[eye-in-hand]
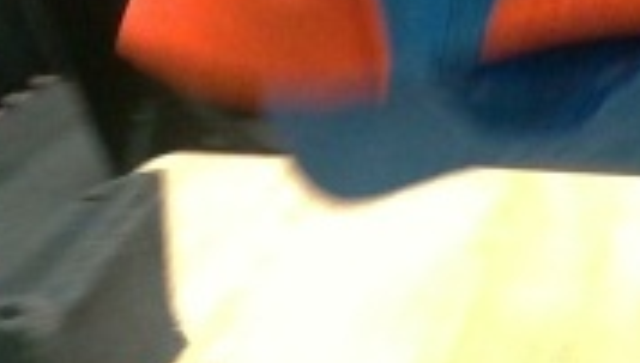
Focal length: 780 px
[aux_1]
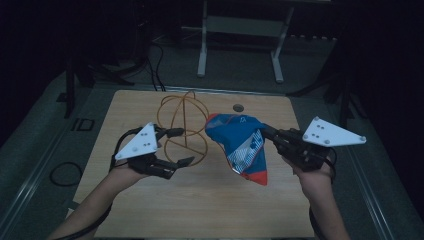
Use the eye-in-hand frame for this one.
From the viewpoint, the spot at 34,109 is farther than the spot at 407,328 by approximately 210.5 cm.
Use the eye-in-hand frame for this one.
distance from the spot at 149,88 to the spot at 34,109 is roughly 107.2 cm
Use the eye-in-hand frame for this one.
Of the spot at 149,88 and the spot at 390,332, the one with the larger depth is the spot at 149,88.
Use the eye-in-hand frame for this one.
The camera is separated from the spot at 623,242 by 50.6 cm.
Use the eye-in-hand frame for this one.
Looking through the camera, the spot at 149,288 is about 9.1 cm away.
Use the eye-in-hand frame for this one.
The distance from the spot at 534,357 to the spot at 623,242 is 12.1 cm.
